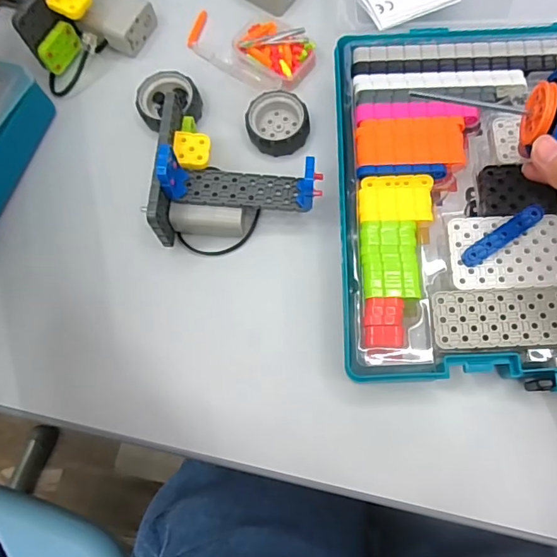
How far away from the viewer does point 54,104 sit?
1.363 ft

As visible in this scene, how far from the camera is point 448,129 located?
1.065 feet

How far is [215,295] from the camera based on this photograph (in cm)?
34.8

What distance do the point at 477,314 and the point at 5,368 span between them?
1.088 ft

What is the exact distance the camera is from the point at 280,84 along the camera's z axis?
0.385m

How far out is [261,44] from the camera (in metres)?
0.400

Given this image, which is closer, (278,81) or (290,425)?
(290,425)

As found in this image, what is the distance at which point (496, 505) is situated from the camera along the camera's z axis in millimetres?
275

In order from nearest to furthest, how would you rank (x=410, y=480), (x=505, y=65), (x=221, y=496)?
(x=410, y=480)
(x=505, y=65)
(x=221, y=496)

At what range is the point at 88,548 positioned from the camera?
21.67 inches

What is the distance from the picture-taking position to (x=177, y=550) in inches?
17.48

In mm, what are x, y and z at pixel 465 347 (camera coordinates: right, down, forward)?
(117, 44, 276)

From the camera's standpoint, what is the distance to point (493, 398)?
297mm

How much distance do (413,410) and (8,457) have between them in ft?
3.010

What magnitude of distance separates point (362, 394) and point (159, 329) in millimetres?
154

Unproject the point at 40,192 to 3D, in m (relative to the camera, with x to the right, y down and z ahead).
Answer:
(-0.186, -0.066, 0.402)

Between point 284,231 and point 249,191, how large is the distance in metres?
0.040

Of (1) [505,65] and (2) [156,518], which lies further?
(2) [156,518]

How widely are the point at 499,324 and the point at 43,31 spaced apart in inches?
15.69

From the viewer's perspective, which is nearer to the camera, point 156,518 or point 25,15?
point 25,15

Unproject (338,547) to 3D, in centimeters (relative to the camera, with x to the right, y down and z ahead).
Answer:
(5.9, 26.5, 43.0)

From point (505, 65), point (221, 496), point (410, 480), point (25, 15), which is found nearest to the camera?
point (410, 480)

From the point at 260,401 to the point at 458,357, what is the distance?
5.54 inches
